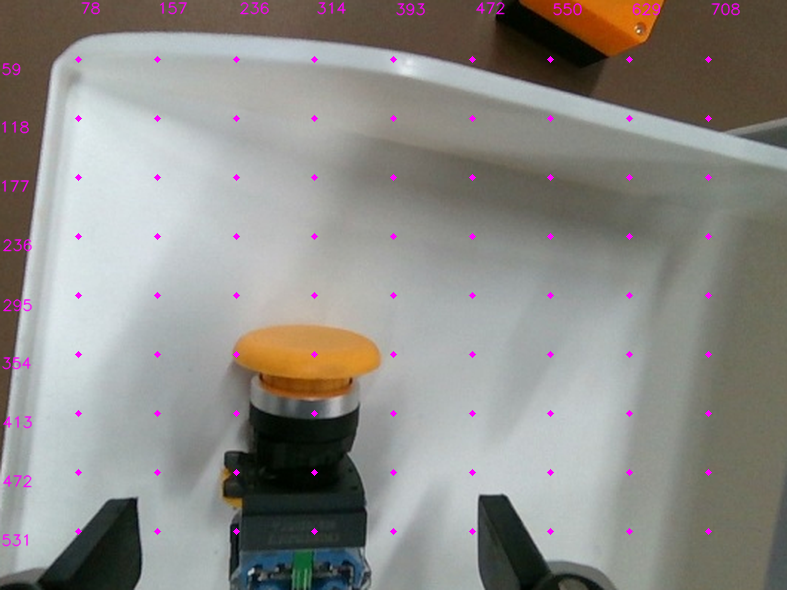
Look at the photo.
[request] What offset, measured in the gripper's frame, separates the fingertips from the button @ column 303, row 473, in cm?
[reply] Left: 0.0 centimetres / up: 1.6 centimetres / back: 1.3 centimetres.
